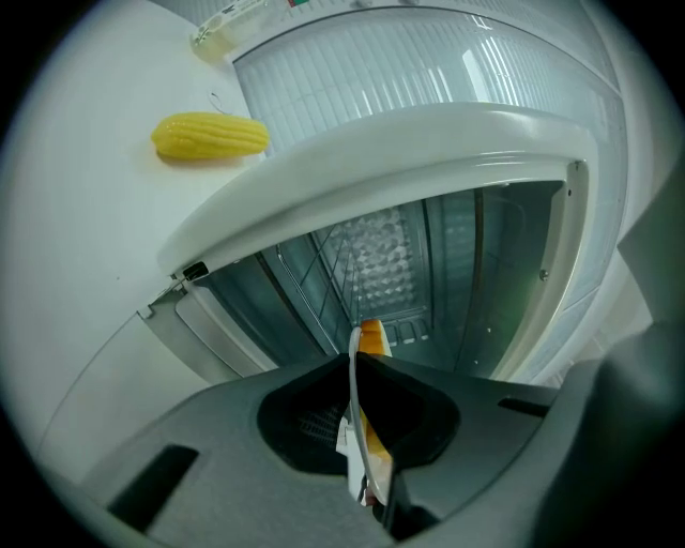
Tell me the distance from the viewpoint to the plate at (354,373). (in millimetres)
In camera coordinates, the plate at (354,373) has a depth of 98 mm.
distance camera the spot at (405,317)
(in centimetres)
Looking through the camera, the spot at (405,317) is about 38.9 cm away.
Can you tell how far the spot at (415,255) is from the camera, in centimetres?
The spot at (415,255) sits 31.5 cm from the camera.
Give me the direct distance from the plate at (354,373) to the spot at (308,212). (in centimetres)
The direct distance between the plate at (354,373) and the spot at (308,212) works out to 10.0 cm.
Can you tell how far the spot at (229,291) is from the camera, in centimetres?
From the lens, the spot at (229,291) is about 11.9 cm away.
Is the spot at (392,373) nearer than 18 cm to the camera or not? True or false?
True
